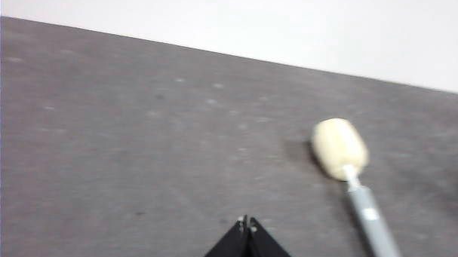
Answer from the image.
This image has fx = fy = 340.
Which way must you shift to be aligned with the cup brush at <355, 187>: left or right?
right
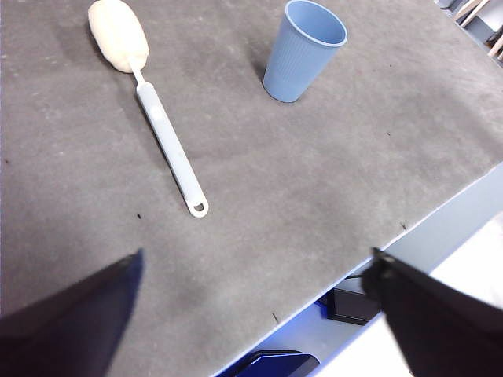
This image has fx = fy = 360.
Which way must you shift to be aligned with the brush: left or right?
left
